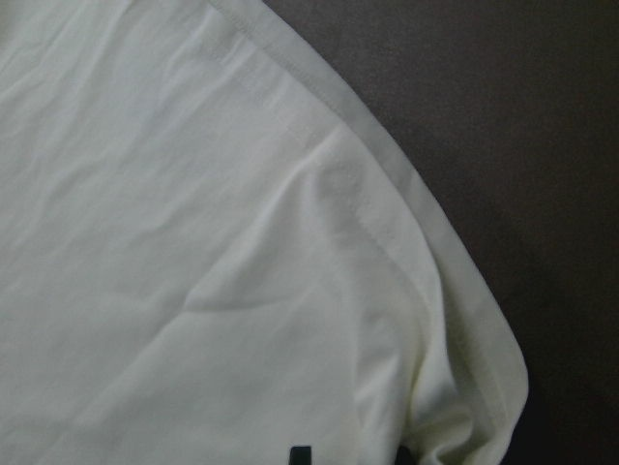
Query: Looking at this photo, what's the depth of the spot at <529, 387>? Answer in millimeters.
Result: 147 millimeters
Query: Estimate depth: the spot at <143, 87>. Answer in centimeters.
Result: 25 centimeters
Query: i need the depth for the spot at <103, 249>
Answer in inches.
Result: 9 inches
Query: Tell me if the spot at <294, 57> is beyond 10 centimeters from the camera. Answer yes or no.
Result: Yes
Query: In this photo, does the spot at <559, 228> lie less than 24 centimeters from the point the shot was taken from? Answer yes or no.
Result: Yes
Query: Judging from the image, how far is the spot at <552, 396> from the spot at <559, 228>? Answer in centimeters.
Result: 6 centimeters
